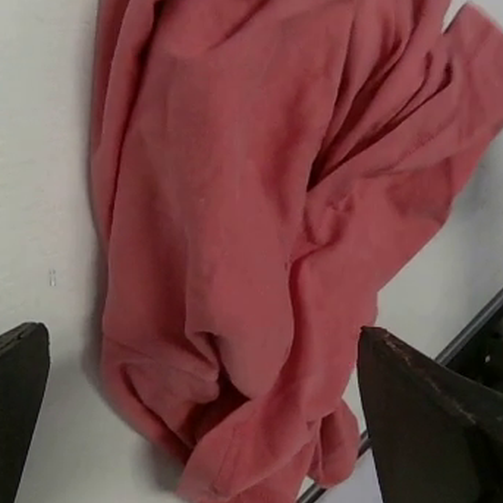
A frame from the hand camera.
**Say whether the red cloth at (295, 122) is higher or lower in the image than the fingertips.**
higher

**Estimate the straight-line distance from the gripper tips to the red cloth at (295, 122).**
0.111 metres

